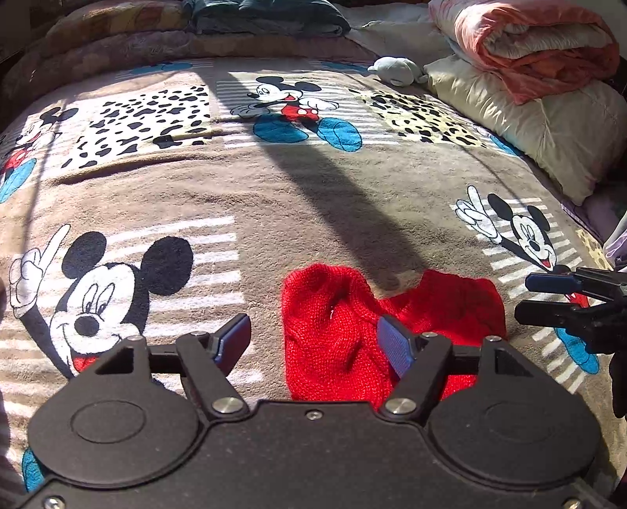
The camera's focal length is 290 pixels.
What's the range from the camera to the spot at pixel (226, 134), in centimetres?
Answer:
42.1
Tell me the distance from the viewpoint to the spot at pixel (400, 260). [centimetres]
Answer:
31.1
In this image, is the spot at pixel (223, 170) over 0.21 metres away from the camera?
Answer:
Yep
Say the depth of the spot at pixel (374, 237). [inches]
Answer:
12.7
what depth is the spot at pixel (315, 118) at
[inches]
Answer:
19.7
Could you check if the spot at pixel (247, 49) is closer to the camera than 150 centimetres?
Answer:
Yep
